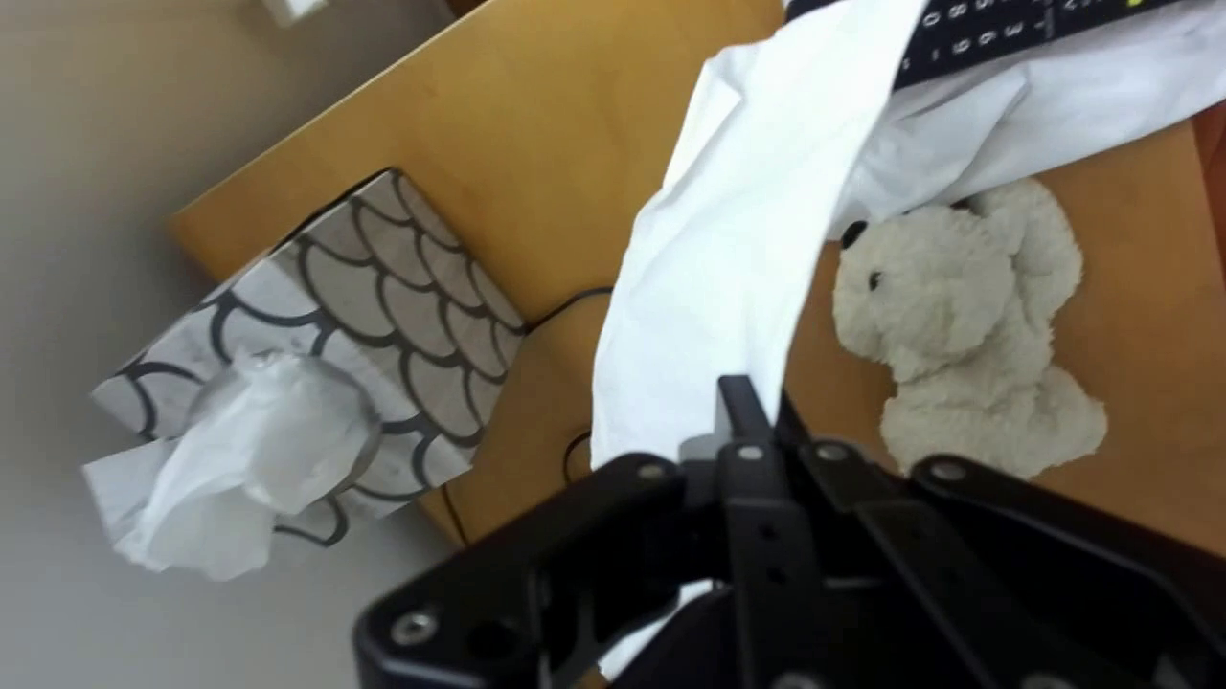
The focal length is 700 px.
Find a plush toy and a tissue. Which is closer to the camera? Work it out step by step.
Plush toy: pixel (960, 276), depth ~ 29.8 cm
Tissue: pixel (279, 441), depth ~ 25.6 cm
Comparison: 25.6 < 29.8
Answer: tissue
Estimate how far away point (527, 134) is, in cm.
35.0
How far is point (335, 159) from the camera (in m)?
0.36
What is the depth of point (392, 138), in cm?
35.6
